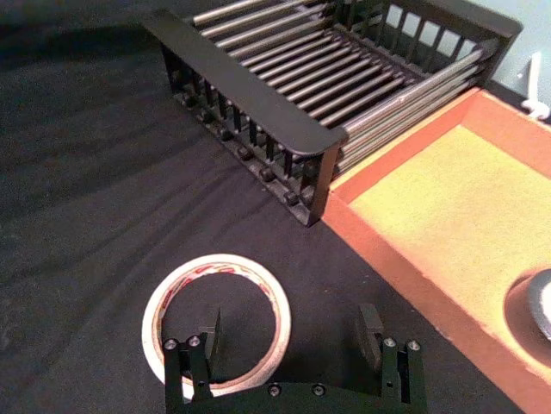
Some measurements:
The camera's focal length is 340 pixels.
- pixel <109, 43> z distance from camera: 0.424 metres
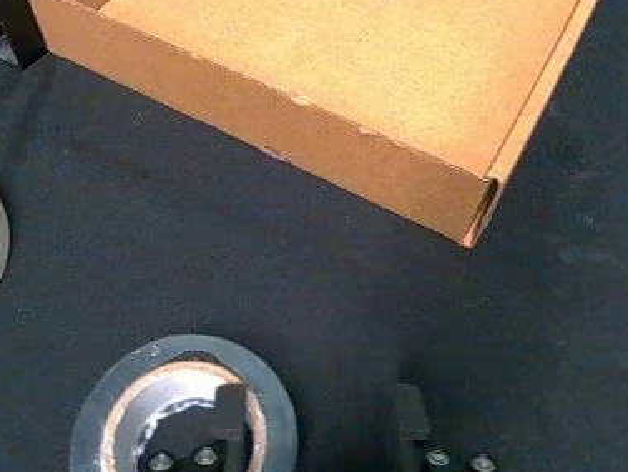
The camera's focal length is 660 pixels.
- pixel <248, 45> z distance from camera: 0.280 metres
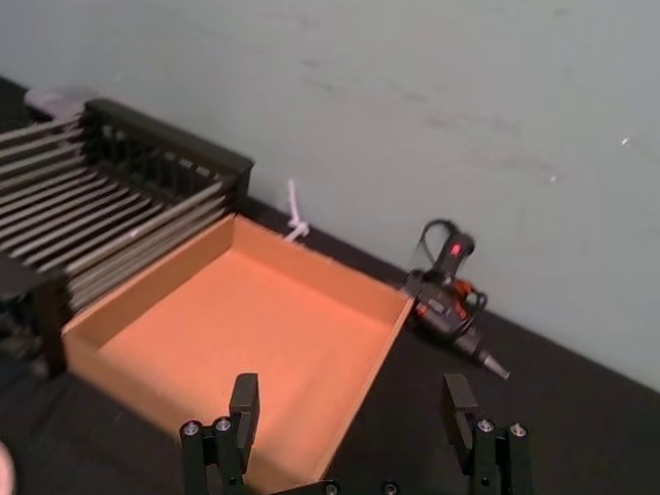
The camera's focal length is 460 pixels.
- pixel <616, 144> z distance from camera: 0.371 metres
